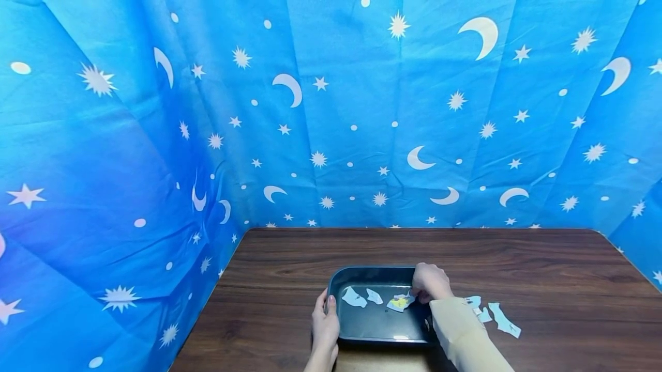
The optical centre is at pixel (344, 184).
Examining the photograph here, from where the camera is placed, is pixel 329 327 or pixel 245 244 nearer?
pixel 329 327

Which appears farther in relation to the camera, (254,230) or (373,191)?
(254,230)

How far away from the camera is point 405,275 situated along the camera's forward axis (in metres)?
0.598

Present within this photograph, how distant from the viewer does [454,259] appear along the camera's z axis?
0.640m

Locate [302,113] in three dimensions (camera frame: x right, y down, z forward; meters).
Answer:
(-0.092, -0.172, 0.555)

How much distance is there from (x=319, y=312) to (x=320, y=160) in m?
0.364

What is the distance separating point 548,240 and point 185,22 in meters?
0.979

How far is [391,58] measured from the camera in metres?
0.464

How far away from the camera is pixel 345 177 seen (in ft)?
2.140

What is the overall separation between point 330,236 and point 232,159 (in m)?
0.353

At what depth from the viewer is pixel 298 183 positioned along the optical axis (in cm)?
68.1

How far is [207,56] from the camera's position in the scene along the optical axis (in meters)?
0.506

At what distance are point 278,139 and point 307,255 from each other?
0.345 metres

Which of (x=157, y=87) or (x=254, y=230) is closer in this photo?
(x=157, y=87)

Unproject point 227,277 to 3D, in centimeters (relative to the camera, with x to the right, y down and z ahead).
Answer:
(-30.2, 26.6, 65.6)

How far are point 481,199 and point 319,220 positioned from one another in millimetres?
445

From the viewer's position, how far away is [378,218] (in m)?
0.738

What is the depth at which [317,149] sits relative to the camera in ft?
1.992

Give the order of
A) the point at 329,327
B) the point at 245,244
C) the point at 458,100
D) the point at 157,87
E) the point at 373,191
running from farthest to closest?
the point at 245,244
the point at 373,191
the point at 458,100
the point at 329,327
the point at 157,87

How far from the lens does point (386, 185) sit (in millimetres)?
656

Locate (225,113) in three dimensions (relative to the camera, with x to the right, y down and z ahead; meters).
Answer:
(-0.273, -0.181, 0.582)

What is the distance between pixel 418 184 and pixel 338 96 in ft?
1.003

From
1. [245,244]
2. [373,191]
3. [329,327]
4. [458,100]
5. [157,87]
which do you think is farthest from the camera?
[245,244]
